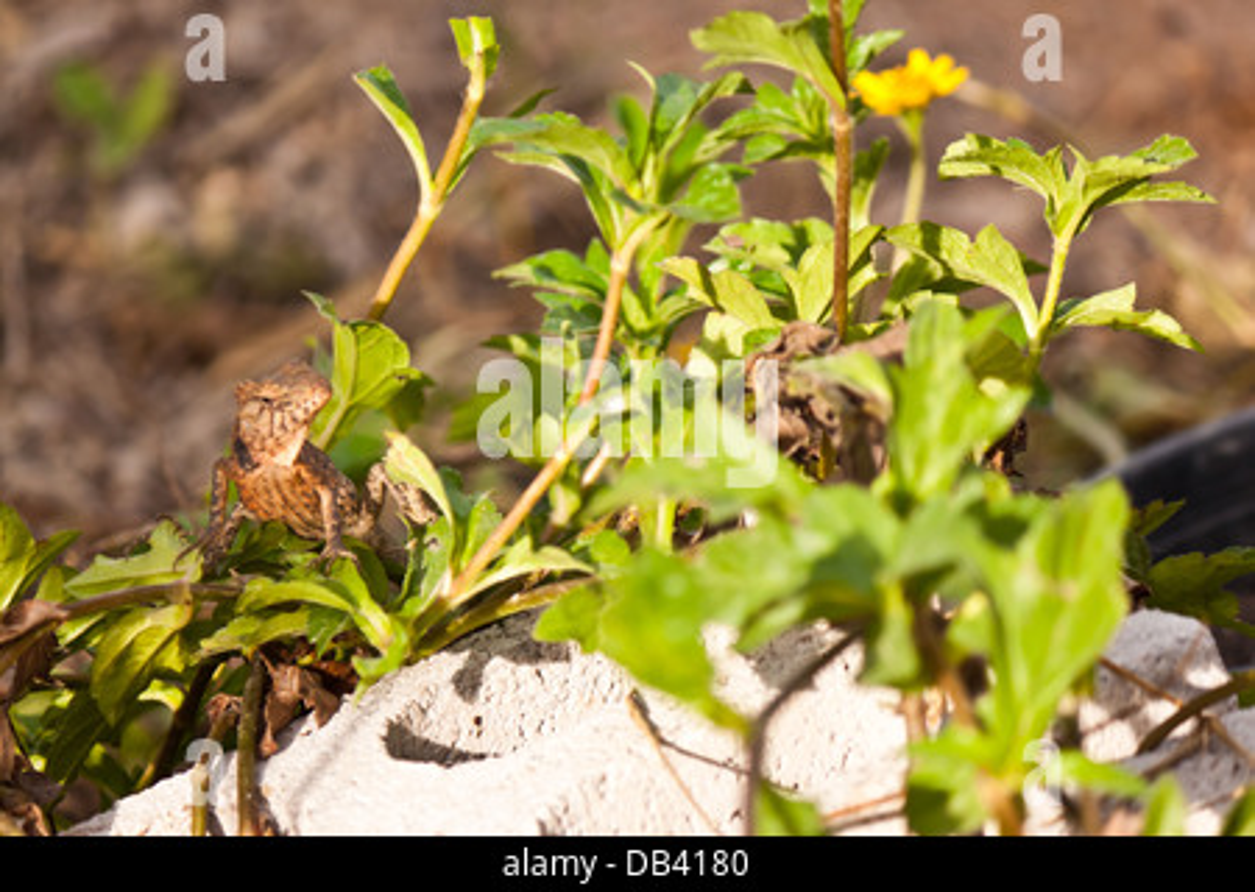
1. I'd like the real length of the green leaf @ (1050, 606), please.
5cm.
2. Ignore everything else; how wide is the green leaf @ (1050, 606)?
3cm.
3. Could you estimate how far the brown lizard is from the camera?
54cm.
4. I want to know how far the serrated leaf @ (941, 408) is from the camera.
44cm.
5. Which is farther away in this picture, the plant stem @ (564, 447) or the green leaf @ (1050, 606)?
The plant stem.
